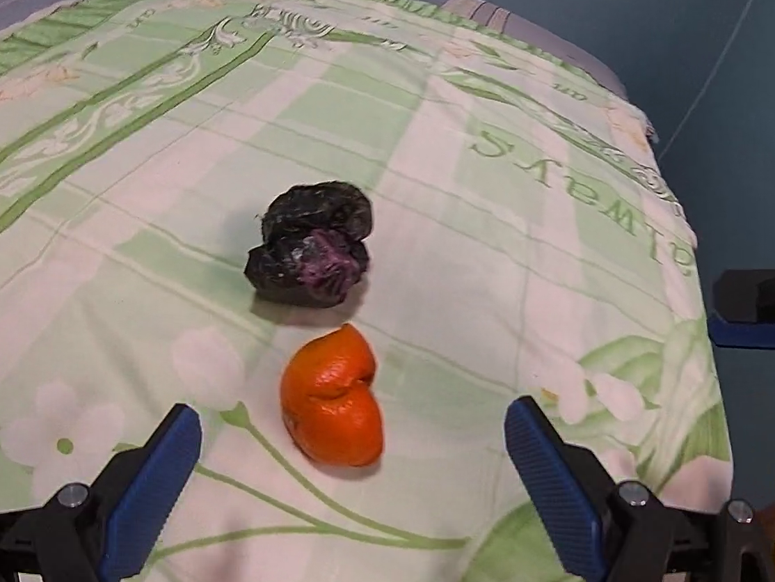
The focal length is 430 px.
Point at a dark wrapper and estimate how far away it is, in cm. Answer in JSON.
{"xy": [314, 250], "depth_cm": 22.6}
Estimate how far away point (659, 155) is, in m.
1.322
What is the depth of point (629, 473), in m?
0.224
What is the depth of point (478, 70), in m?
0.590
